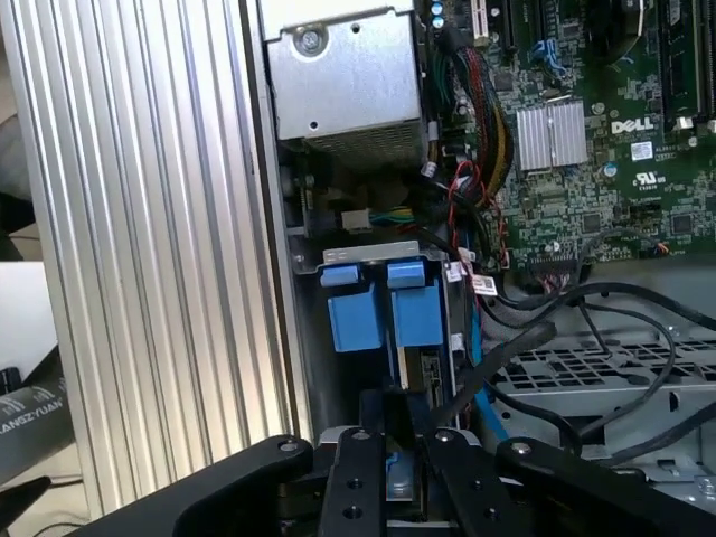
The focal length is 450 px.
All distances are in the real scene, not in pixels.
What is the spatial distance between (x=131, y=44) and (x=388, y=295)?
341 mm

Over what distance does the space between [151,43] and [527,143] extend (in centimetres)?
32.2

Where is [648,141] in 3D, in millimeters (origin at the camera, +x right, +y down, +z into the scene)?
(200, -91, 301)

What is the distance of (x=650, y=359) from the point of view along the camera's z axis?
0.928 ft

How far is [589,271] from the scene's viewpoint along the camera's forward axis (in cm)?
32.2

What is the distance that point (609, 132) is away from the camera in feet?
1.00

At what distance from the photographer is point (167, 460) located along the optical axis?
0.41m

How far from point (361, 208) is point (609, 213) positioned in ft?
0.57

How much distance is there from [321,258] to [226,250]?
18.4 cm

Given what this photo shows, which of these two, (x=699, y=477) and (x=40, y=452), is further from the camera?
(x=40, y=452)

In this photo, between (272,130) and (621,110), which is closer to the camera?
(272,130)

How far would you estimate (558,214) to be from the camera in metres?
0.31

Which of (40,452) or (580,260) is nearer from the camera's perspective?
(580,260)

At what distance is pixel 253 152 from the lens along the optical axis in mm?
370

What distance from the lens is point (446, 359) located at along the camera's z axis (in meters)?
0.21

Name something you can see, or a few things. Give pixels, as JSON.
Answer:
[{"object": "blue cable", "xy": [476, 338]}]

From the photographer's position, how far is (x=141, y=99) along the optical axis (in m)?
0.38

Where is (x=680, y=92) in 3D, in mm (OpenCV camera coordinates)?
(209, -118, 283)
